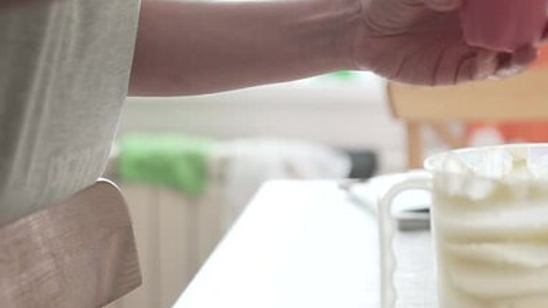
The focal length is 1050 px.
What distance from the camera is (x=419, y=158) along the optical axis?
175 cm

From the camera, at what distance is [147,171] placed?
227cm

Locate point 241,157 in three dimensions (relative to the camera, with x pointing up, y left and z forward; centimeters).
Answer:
(-1, 7, 222)

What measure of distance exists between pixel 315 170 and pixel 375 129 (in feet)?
0.76

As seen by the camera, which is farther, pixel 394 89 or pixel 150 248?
pixel 150 248

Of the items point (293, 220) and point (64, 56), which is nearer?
point (64, 56)

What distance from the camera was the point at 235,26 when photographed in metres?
1.03

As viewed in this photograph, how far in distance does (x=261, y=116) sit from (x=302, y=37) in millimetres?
1382

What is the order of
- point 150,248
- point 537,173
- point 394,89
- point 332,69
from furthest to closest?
1. point 150,248
2. point 394,89
3. point 332,69
4. point 537,173

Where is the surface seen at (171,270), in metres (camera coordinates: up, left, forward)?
(-0.25, 0.22, 2.29)

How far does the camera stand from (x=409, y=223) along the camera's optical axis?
3.56 feet

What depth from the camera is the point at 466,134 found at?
7.10ft

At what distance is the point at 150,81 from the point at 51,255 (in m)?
0.33

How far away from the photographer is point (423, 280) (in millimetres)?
855

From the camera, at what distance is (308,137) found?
7.86ft

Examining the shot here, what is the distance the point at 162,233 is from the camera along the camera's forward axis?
228 cm

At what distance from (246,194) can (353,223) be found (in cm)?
108

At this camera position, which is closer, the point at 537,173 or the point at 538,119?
the point at 537,173

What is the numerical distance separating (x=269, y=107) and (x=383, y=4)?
145 cm

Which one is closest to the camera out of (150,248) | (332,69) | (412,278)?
(412,278)

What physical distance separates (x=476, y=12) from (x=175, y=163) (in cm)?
149

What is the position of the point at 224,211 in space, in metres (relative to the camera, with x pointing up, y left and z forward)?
(-0.12, 0.11, 2.25)

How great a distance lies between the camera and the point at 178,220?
2276mm
